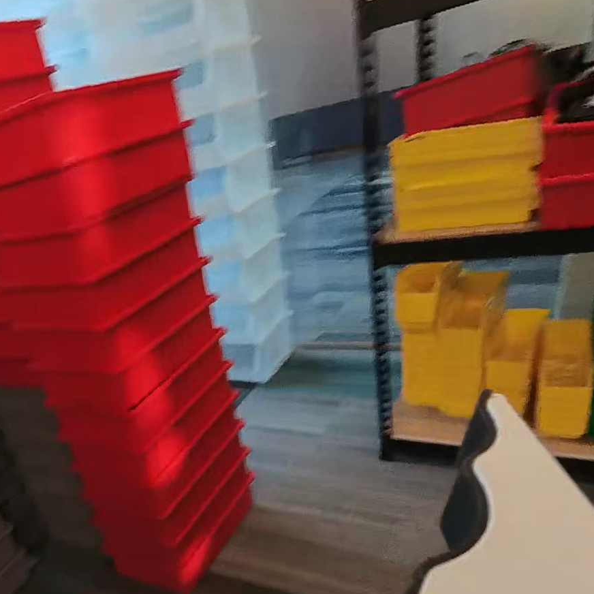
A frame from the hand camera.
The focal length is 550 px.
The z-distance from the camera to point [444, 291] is 1643 millimetres.
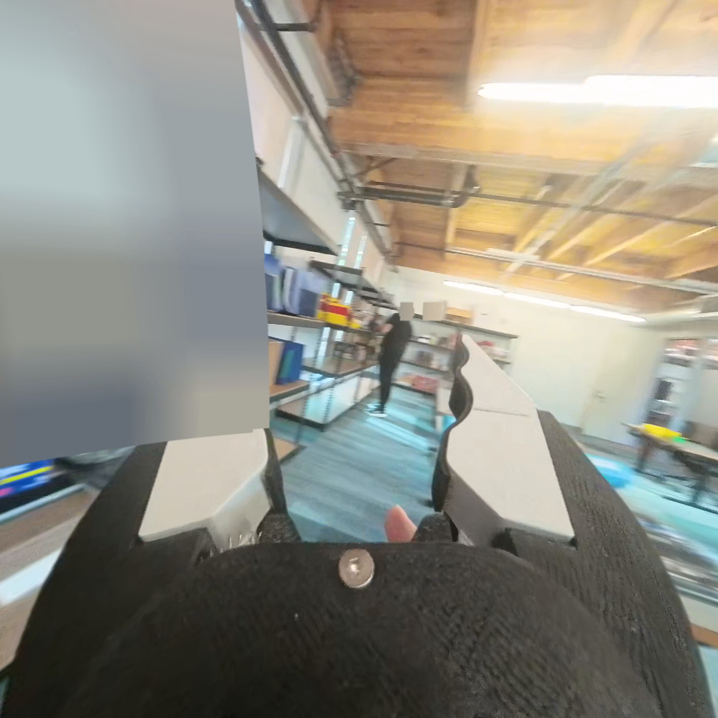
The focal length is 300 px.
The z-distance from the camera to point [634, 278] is 3680 millimetres.
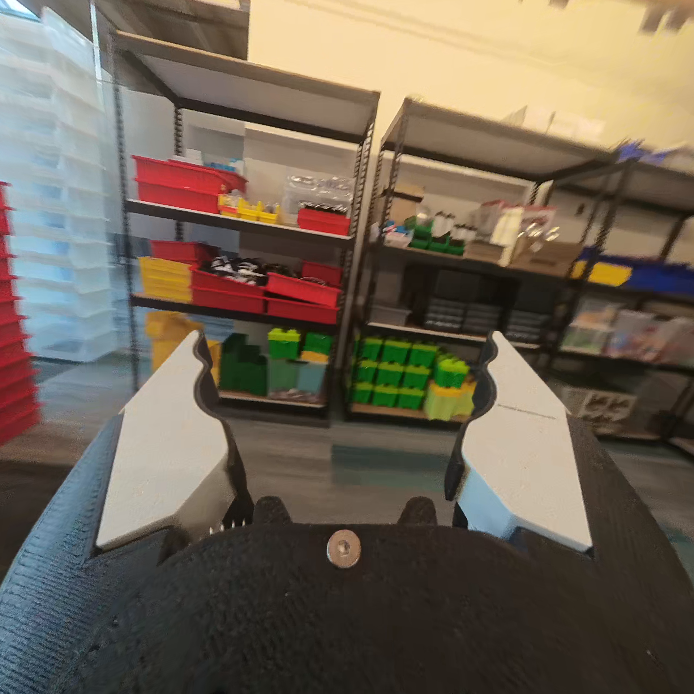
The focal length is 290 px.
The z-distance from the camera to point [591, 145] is 1528 millimetres.
